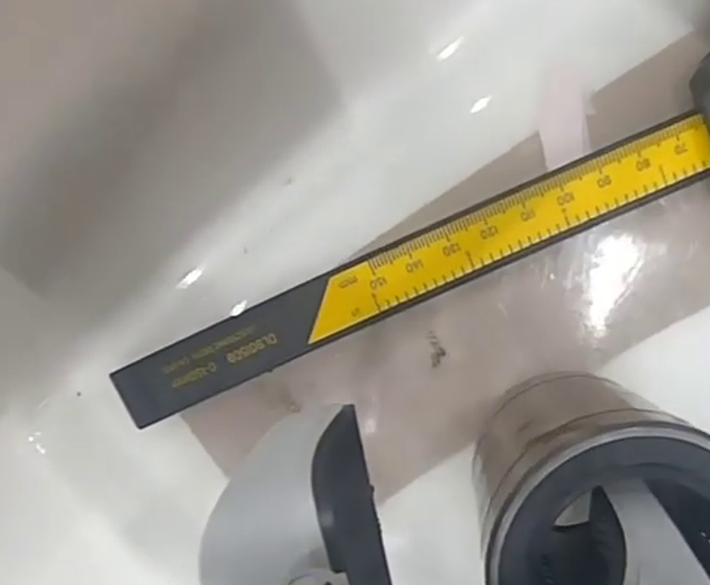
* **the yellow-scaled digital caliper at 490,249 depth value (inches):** 6.2
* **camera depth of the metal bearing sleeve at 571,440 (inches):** 4.2
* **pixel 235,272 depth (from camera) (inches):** 7.0
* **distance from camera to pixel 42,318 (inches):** 7.1
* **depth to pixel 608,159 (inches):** 6.1
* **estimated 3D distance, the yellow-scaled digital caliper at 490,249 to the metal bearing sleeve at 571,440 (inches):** 2.5
